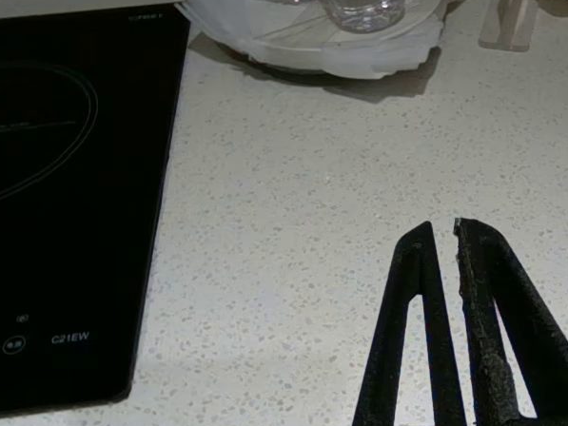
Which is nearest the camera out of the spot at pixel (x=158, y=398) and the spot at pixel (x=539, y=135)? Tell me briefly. Closer: the spot at pixel (x=158, y=398)
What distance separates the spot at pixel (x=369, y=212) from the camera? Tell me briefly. Roughly 416 millimeters.
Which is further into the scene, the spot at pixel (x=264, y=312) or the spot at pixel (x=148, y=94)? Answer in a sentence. The spot at pixel (x=148, y=94) is farther.
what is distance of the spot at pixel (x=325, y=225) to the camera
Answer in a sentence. I'd say 414 millimeters.
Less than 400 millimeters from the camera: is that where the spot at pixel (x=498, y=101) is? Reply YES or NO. NO
